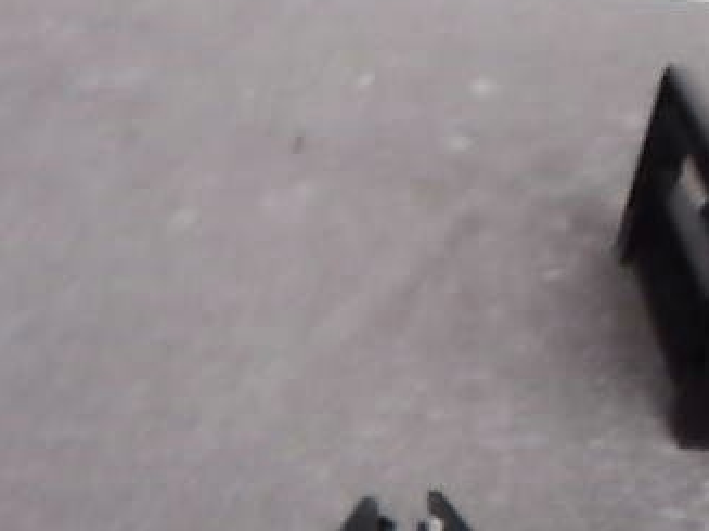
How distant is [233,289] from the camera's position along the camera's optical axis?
36.4 cm

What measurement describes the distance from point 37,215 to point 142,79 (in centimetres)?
14.5

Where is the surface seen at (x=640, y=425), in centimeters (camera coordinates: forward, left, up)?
(31.1, -9.2, -5.2)

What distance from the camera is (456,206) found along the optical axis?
0.428 metres

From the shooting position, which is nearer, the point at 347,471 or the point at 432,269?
the point at 347,471

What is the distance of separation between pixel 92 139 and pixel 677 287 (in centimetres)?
27.2

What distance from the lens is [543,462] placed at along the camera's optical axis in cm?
29.5

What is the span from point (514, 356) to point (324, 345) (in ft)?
0.217

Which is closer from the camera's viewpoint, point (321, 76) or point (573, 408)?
point (573, 408)

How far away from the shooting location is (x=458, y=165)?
46.2 cm

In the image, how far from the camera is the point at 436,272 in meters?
0.382

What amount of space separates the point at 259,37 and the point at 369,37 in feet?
0.216

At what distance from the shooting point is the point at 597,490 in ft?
0.939

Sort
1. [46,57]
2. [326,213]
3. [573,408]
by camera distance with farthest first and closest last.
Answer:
[46,57] → [326,213] → [573,408]

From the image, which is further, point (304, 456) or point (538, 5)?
point (538, 5)

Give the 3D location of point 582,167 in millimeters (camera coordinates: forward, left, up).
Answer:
(467, -109, 47)

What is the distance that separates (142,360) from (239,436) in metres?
0.049

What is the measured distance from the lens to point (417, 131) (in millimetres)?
490

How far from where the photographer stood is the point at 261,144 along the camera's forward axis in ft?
1.534

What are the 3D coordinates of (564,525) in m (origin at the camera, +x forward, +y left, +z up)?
(0.274, -0.059, -0.073)

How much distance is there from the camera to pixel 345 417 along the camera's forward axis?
0.307 m

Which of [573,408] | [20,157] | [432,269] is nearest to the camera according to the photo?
[573,408]

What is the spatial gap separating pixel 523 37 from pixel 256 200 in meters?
0.266
